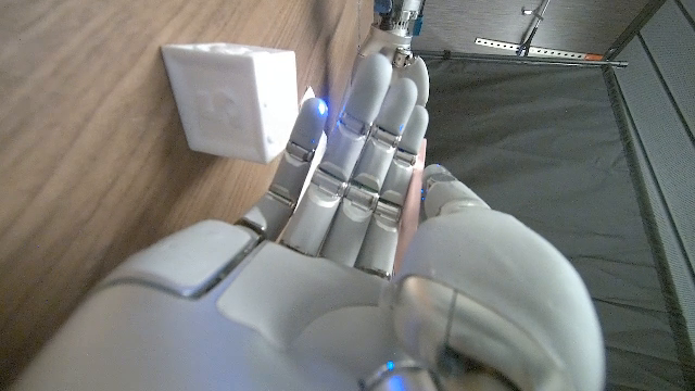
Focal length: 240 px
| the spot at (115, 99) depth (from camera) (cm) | 10.5 |
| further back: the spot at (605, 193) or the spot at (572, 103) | spot at (572, 103) |
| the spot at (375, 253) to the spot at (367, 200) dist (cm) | 2.2 |
